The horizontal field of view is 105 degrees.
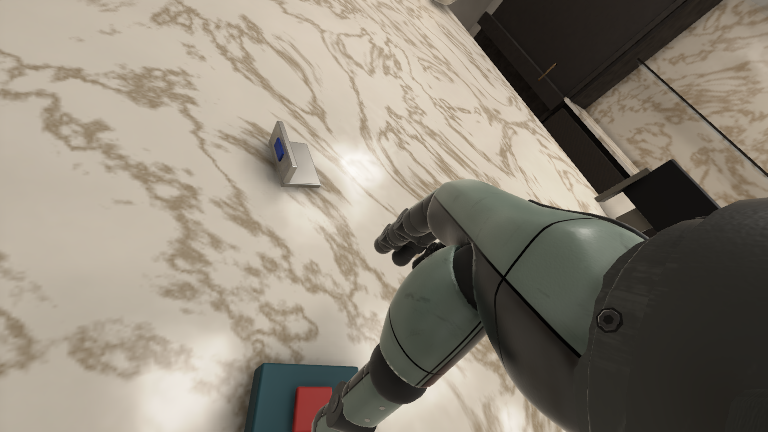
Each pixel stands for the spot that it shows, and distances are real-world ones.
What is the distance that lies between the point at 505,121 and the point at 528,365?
1.11 m

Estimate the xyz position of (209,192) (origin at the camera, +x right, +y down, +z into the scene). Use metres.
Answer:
(-0.172, -0.023, 0.292)

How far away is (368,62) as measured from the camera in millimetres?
671

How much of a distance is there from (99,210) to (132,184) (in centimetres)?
3.4

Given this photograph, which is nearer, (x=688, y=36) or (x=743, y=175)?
(x=743, y=175)

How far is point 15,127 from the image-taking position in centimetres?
23.3

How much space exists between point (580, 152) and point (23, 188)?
2380mm

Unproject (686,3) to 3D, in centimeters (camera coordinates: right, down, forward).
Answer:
(165.5, -116.3, 162.1)

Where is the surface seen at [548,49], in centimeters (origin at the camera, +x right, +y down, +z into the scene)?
(121.7, -123.2, 219.2)

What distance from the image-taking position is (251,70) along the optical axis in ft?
1.41

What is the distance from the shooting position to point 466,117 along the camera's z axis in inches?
32.69

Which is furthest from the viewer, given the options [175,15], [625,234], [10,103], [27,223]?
[175,15]

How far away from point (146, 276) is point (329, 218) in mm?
180

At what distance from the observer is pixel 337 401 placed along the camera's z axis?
4.69 inches

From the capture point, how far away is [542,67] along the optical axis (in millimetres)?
2228

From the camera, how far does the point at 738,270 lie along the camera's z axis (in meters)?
0.04

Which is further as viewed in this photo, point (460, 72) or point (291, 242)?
point (460, 72)

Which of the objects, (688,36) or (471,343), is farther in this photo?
(688,36)

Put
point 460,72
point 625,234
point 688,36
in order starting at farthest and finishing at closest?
point 688,36, point 460,72, point 625,234

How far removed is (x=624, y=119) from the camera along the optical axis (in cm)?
205.9

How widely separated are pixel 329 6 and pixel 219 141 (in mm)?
588

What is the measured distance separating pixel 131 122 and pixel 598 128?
2.54 m

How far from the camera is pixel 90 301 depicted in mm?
202
